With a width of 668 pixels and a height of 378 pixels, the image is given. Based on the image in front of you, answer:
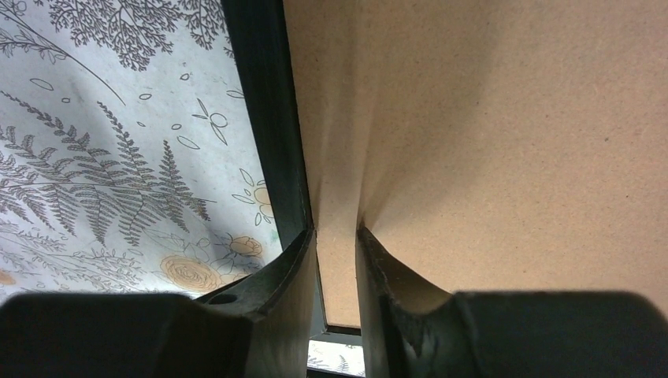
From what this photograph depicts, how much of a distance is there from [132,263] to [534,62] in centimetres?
24.0

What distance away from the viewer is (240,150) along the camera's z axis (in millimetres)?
143

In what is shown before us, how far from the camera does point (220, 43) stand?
4.48 inches

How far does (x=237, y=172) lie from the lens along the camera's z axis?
15.2cm

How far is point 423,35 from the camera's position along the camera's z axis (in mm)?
93

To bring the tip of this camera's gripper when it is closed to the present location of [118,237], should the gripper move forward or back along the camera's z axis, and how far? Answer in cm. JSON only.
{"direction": "forward", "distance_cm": 5.2}

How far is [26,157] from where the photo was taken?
0.544 ft

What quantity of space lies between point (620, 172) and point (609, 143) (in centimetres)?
1.3

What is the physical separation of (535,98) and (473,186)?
3.7cm

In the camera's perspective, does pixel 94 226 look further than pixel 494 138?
Yes

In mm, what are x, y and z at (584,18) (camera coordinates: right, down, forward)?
(62, -44, 85)

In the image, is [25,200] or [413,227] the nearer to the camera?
[413,227]

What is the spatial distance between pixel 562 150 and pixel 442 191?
41 mm

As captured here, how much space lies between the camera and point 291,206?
145mm

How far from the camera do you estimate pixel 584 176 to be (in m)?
0.115

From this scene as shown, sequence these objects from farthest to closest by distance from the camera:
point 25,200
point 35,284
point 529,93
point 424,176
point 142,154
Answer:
point 35,284
point 25,200
point 142,154
point 424,176
point 529,93

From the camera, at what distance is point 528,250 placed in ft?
0.468

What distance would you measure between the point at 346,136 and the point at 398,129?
1.8 centimetres

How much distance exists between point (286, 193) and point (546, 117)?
0.095 metres

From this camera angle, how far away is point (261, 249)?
0.188 metres

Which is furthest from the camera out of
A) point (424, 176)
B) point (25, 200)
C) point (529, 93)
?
point (25, 200)

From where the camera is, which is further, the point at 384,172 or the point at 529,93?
the point at 384,172

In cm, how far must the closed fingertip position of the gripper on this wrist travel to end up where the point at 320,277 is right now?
4.0

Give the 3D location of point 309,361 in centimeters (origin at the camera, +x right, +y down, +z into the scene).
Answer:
(-2.3, 14.1, 28.4)

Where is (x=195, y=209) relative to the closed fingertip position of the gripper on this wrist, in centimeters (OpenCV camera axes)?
(-7.1, -1.0, 2.4)

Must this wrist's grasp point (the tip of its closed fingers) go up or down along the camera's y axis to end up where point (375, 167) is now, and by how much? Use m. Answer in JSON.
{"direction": "up", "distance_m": 0.028}

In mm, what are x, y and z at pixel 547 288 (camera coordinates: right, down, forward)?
(97, 44, 157)
